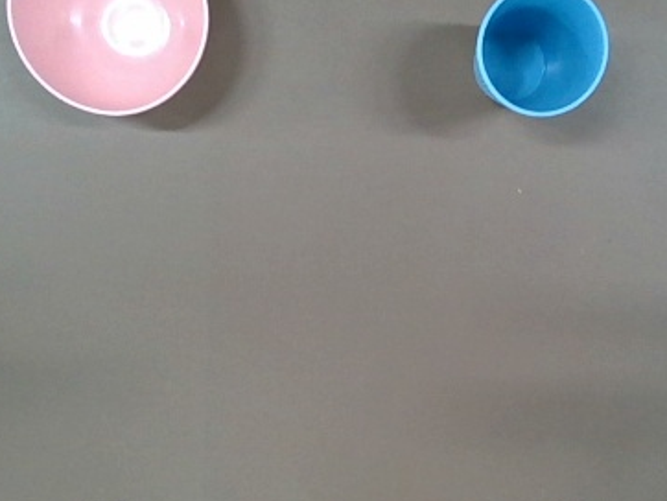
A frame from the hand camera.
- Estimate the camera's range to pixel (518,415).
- approx. 58.9 centimetres
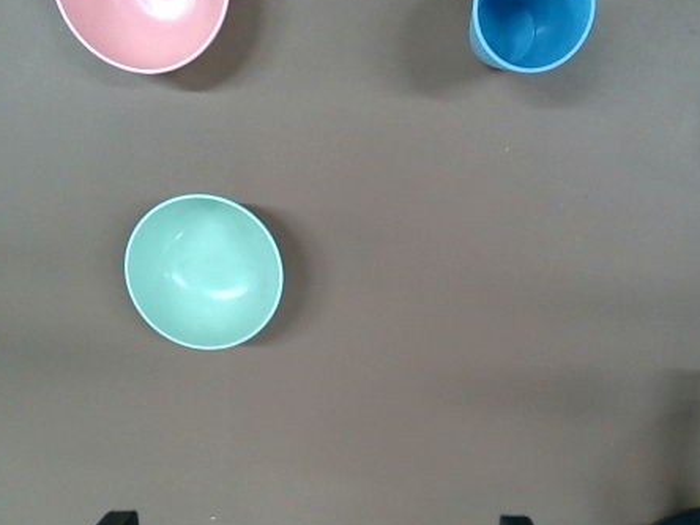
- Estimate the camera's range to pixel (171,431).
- approx. 61.7 centimetres
